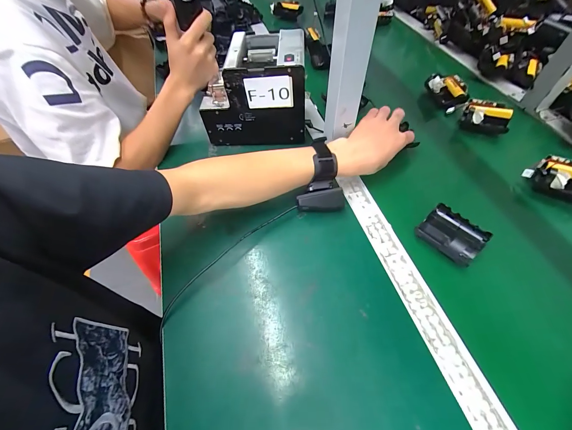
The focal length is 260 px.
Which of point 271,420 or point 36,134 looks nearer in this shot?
point 271,420

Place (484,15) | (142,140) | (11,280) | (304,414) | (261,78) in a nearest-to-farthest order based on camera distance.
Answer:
(11,280) → (304,414) → (261,78) → (142,140) → (484,15)

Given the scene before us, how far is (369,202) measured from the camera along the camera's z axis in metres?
0.43

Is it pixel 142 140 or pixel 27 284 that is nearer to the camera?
pixel 27 284

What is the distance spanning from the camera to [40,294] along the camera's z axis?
0.689 feet

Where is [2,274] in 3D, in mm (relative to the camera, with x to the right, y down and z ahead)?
(-205, 43, 191)

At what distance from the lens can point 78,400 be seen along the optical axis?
19.8 cm

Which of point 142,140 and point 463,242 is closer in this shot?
point 463,242

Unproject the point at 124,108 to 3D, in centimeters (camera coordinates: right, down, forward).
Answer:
(-34.1, -22.5, 56.0)

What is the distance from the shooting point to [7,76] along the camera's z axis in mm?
343

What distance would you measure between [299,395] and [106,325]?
0.21m

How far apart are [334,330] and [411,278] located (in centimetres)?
12.7

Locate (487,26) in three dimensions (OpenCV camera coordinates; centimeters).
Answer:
(47.1, -43.9, 61.9)

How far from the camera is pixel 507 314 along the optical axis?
1.335ft

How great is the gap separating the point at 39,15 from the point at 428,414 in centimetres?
72.5

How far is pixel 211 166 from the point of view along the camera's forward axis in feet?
1.11

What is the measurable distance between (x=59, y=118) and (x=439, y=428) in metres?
0.60

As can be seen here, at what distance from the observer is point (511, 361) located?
1.269ft

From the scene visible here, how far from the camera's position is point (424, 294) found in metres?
0.34

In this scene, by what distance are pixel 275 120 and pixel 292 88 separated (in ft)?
0.20

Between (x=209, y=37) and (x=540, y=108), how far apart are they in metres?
0.66

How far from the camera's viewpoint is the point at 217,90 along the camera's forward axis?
456 mm

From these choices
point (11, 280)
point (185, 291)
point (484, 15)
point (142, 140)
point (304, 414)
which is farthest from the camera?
point (484, 15)
